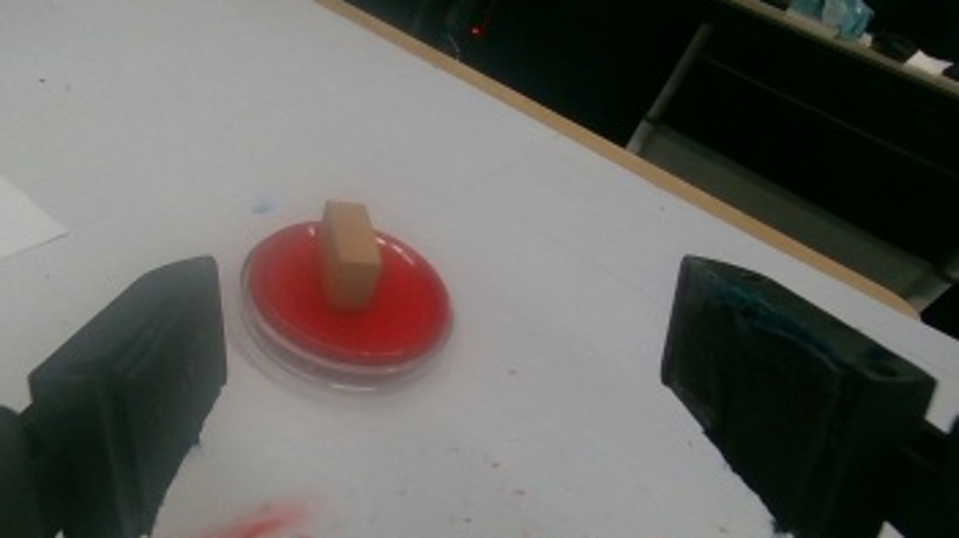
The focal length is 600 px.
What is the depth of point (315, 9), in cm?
51.6
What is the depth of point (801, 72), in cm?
138.8
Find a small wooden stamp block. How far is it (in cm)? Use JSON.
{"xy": [348, 252], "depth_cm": 19.8}
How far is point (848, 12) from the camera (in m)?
1.038
